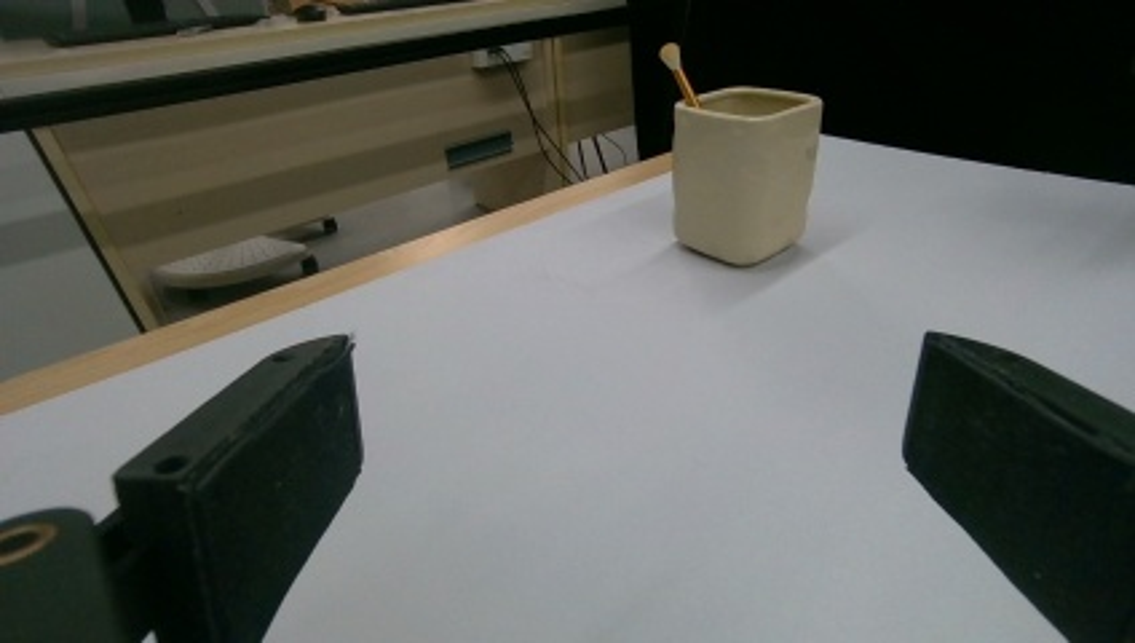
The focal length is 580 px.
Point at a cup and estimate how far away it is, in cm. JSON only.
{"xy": [745, 140], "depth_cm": 36.8}
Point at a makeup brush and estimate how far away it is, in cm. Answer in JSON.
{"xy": [673, 54], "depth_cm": 39.4}
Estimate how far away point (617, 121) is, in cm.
184.5
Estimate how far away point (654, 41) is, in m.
1.411
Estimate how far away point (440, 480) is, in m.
0.269
